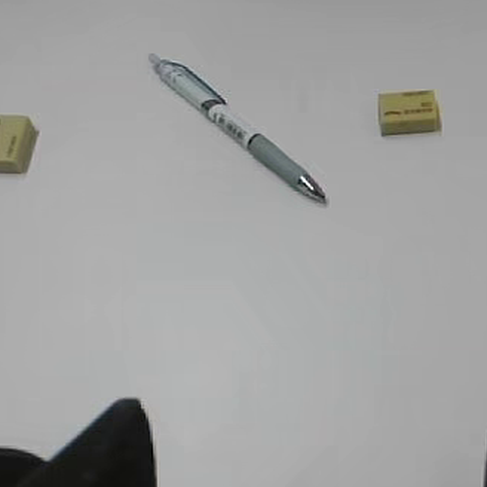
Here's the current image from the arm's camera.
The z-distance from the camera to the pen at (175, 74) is 0.428 metres.
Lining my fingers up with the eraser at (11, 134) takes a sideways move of 0.167 metres left.
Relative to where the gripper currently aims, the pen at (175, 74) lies 0.079 metres left and 0.016 metres up.
